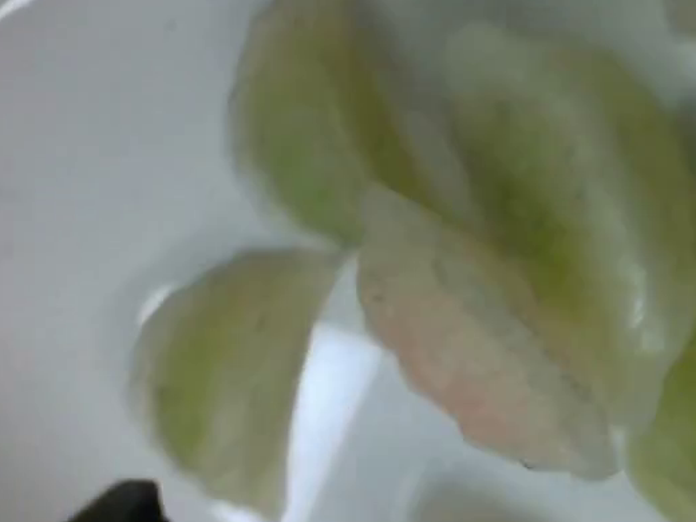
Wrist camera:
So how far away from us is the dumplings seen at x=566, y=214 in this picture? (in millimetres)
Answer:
163 mm.
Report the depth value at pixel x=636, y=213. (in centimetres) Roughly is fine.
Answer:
16 cm.
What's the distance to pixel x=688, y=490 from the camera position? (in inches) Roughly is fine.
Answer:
7 in.
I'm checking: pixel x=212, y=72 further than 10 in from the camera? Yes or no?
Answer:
No.
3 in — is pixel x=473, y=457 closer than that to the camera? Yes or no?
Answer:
No.
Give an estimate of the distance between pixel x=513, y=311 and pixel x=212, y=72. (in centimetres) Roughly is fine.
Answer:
5 cm.
